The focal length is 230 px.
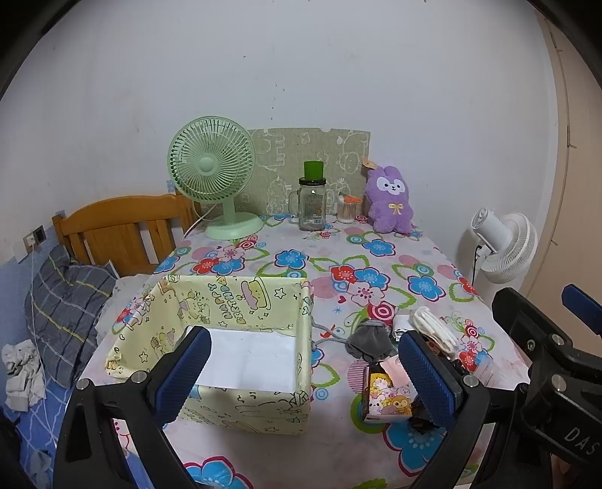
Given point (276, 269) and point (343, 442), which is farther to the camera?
point (276, 269)

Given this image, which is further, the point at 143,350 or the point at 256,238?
the point at 256,238

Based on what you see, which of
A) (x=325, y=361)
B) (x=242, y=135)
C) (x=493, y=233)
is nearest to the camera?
(x=325, y=361)

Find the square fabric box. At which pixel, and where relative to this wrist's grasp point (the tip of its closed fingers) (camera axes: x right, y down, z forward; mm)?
[241, 301], offset (-78, 14, 152)

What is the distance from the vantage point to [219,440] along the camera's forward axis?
0.592 feet

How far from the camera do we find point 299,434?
0.188 metres

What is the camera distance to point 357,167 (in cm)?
67.8

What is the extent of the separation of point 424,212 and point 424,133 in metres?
0.290

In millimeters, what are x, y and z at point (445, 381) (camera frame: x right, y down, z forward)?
(52, 43, 65)

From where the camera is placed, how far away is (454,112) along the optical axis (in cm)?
54.8

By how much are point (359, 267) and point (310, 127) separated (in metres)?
0.453

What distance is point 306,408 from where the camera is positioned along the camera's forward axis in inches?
6.13

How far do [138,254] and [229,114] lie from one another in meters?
0.657

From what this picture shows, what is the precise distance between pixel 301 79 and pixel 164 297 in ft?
2.210

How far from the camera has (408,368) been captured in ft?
0.310

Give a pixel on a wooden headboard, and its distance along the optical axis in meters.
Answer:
(124, 226), 0.715 meters

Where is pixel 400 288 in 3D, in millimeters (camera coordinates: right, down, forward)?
(183, 48, 408)

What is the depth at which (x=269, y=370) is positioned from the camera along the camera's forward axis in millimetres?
261

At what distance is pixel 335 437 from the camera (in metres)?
0.190

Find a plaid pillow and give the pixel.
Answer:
(64, 309)
